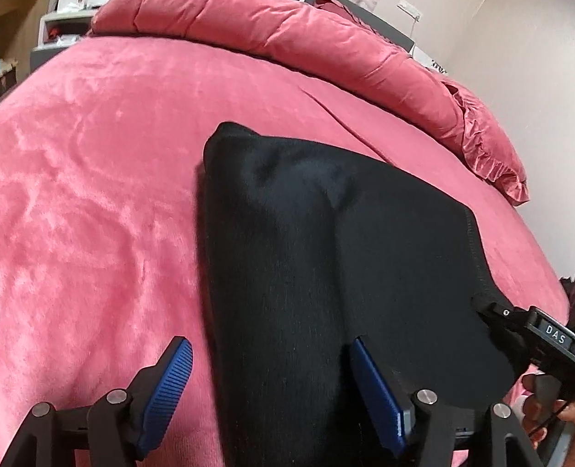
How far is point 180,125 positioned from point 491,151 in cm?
99.0

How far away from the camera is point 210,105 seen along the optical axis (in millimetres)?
309

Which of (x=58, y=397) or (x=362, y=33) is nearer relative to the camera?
(x=58, y=397)

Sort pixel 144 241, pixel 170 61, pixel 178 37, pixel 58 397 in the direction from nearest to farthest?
1. pixel 58 397
2. pixel 144 241
3. pixel 170 61
4. pixel 178 37

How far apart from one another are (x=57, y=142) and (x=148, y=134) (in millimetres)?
91

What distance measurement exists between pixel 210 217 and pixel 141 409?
124 mm

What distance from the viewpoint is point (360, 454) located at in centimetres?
8.6

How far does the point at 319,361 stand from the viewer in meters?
0.11

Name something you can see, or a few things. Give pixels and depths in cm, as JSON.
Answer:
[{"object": "pants", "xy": [323, 274], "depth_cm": 13.9}, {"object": "bed", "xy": [61, 219], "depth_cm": 14.5}]

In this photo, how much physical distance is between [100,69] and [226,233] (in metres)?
0.39

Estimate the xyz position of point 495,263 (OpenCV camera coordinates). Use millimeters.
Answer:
(380, 41, 409)

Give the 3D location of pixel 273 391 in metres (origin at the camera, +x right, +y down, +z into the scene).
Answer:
(-0.005, 0.063, 0.100)

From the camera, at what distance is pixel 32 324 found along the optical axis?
3.90 inches

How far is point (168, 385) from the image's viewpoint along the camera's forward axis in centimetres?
7.8

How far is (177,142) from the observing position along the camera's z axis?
9.40 inches

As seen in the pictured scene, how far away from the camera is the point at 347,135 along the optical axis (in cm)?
40.9

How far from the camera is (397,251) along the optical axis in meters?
0.19

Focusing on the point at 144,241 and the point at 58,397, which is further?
the point at 144,241
